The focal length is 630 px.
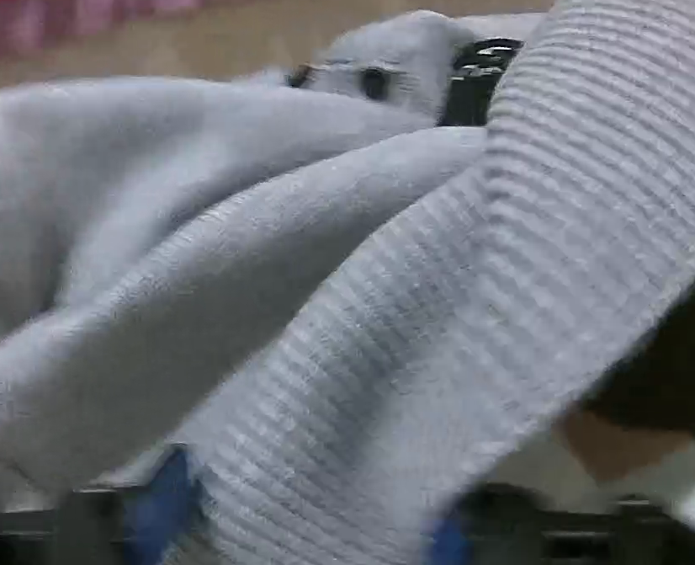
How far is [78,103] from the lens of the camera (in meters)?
0.240

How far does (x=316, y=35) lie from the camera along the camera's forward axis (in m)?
0.489

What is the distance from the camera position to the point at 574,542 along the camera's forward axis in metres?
0.087

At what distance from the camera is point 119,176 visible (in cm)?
25.2

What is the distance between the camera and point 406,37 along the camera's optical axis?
1.194 ft

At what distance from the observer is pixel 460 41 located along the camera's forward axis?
0.375 m

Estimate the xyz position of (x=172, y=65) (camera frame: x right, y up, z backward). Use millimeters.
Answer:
(-133, 171, -457)

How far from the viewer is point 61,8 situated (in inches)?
15.38

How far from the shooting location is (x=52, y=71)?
416 mm

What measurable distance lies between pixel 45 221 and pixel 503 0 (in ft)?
1.503

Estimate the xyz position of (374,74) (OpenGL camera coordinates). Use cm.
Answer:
(1.7, 12.2, -35.7)

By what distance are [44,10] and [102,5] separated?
0.141ft

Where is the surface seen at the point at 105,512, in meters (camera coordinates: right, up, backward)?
(-0.039, -0.037, -0.092)

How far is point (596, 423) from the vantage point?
0.224m
